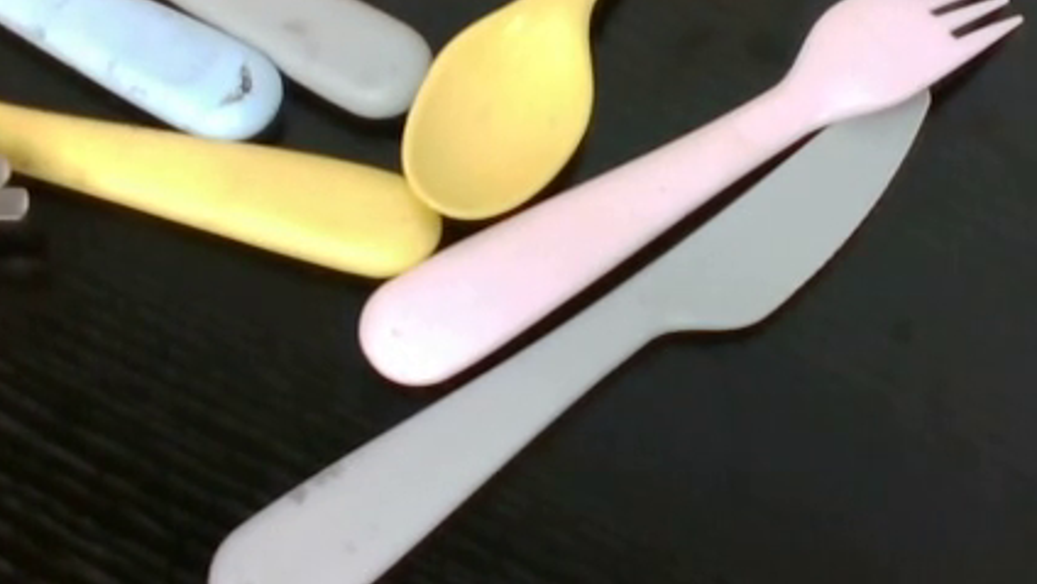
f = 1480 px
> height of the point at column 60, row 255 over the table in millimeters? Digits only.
0
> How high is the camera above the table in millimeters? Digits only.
261
